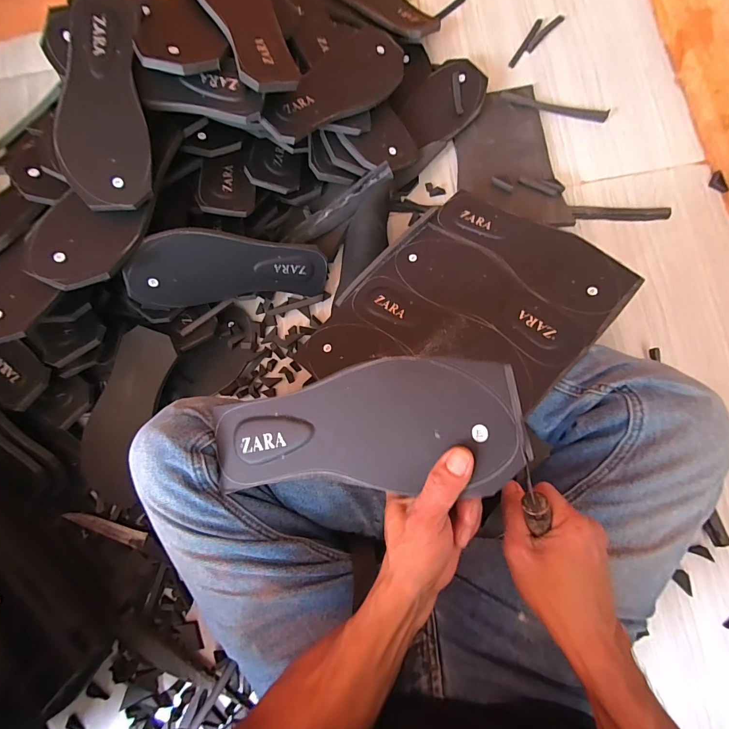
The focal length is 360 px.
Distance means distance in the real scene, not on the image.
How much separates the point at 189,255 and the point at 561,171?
568 millimetres

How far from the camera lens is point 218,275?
0.486m

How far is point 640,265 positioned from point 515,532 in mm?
479

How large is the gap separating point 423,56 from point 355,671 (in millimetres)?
802

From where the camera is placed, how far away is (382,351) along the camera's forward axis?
17.53 inches

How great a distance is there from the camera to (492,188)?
0.544 meters

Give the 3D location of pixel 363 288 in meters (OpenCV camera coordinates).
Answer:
(-0.003, -0.102, 0.482)

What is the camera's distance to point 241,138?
50.2 cm

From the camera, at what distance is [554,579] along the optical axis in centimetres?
26.5

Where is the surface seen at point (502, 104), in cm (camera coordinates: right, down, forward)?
(21.7, -41.3, 57.5)

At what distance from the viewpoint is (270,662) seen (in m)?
0.340

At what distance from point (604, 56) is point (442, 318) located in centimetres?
54.1

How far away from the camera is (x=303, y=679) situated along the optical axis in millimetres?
278

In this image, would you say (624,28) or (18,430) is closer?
(18,430)

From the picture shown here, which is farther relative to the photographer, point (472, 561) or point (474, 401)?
point (472, 561)

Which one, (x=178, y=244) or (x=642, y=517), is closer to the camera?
(x=642, y=517)

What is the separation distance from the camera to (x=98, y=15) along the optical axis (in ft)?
1.325

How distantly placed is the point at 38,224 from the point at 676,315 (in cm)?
83.1

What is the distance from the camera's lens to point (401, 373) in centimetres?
27.5

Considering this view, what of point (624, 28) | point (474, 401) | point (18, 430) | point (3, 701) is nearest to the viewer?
point (474, 401)

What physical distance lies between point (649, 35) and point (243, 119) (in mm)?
665

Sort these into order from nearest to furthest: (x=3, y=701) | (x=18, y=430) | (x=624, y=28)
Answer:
(x=3, y=701), (x=18, y=430), (x=624, y=28)

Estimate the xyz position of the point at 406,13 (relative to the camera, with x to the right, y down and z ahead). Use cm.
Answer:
(6.8, -57.4, 58.8)
